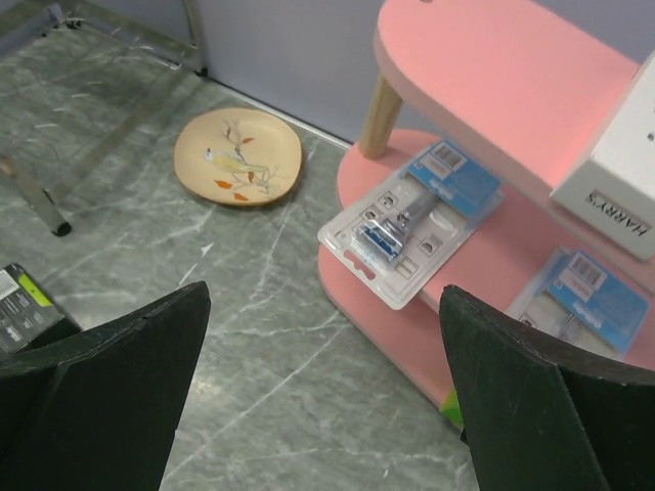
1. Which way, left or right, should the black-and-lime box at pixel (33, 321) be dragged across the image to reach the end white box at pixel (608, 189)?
Right.
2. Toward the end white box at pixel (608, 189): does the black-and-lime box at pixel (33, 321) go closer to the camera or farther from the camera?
Closer.
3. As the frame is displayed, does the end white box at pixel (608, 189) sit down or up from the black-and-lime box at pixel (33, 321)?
Up.
